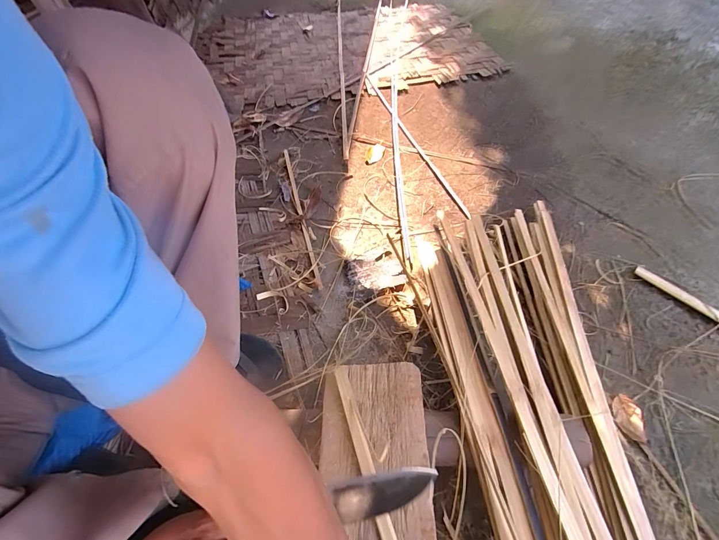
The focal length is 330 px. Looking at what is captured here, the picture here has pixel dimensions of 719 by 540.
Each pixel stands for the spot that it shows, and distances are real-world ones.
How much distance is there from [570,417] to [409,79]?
1.080 meters

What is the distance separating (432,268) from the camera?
0.580m

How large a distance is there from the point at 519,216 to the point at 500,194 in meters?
0.119

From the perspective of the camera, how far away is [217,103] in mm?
219

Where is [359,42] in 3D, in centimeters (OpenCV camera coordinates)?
(0.1, -88.0, 127.6)

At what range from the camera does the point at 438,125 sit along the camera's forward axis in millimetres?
967

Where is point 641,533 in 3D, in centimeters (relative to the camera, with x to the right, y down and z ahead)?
(33.6, 31.4, 39.3)

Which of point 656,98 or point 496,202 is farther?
point 656,98

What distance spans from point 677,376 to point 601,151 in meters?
0.622

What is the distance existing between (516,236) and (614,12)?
1.635m

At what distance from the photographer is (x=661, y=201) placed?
0.772m

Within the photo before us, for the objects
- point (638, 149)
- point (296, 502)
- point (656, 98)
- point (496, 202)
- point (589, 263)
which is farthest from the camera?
point (656, 98)

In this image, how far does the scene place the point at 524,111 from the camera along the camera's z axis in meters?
1.019

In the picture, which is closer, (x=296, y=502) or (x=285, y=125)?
(x=296, y=502)

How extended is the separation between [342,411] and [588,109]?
1.170 m

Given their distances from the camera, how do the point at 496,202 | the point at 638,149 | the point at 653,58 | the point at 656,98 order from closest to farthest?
the point at 496,202, the point at 638,149, the point at 656,98, the point at 653,58

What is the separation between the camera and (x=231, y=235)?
278 mm

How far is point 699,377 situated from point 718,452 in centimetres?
11.1

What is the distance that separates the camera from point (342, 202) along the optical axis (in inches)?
30.83

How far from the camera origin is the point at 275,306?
61.3cm

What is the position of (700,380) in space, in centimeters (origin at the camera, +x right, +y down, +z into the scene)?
(54.2, 17.6, 52.4)

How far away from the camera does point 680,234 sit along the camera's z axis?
2.309 ft
